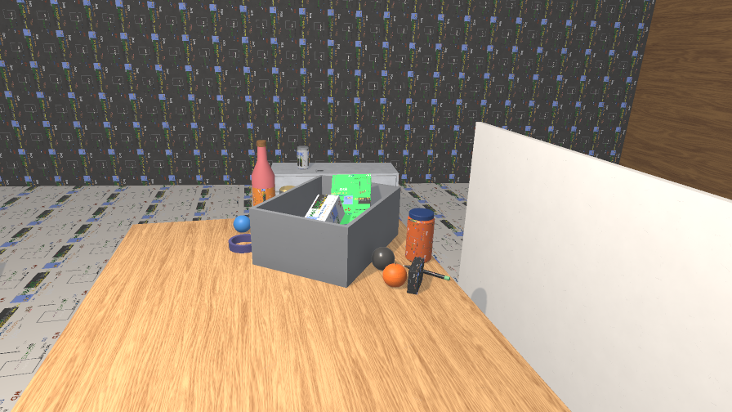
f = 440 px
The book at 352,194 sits 4 feet from the camera.
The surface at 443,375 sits 3 feet from the camera.
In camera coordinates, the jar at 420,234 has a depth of 4 feet.
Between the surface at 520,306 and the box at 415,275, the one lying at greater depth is the surface at 520,306.
